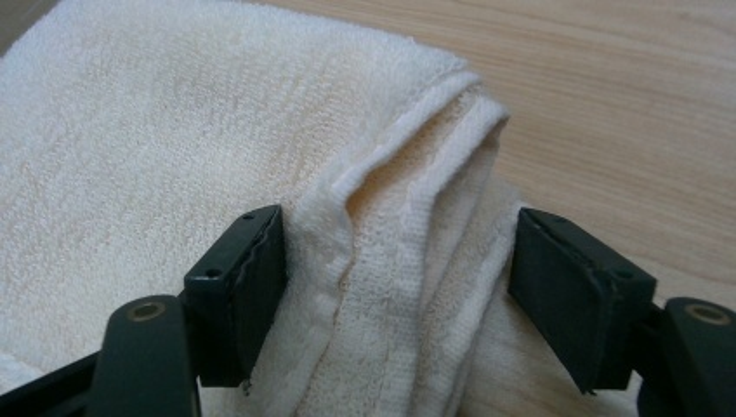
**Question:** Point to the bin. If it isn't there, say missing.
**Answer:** missing

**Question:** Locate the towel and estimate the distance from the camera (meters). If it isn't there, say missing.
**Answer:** <391, 252>, 0.072 m

